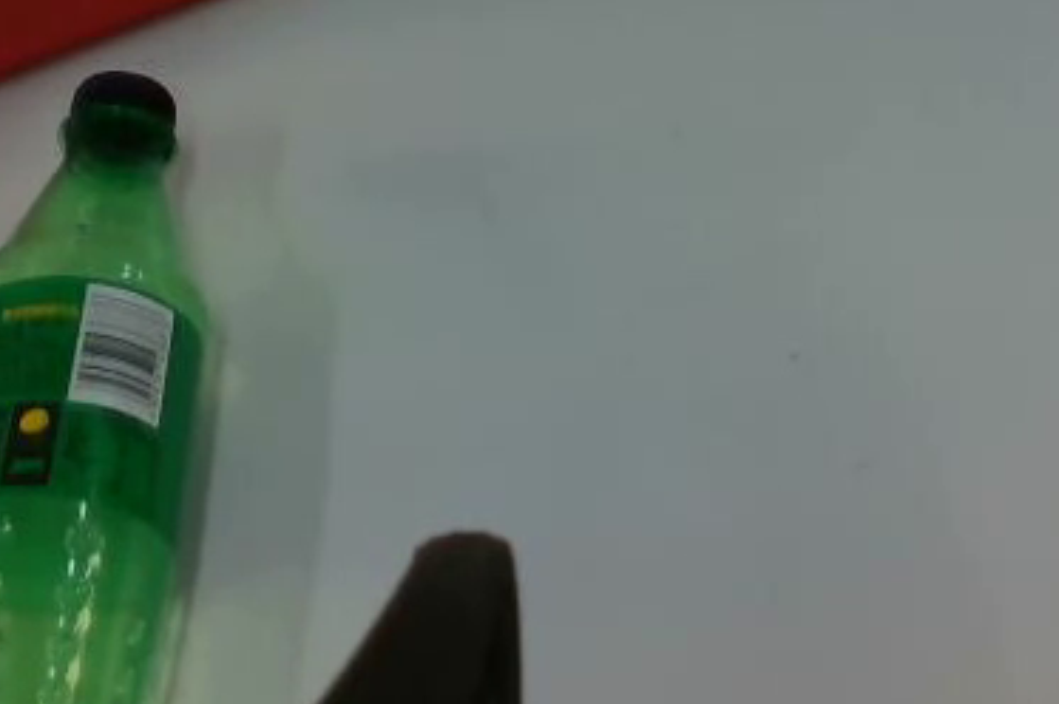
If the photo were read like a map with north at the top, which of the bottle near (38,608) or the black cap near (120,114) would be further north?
the black cap

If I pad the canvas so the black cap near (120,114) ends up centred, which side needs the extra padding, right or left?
left

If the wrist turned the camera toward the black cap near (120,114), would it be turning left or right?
left

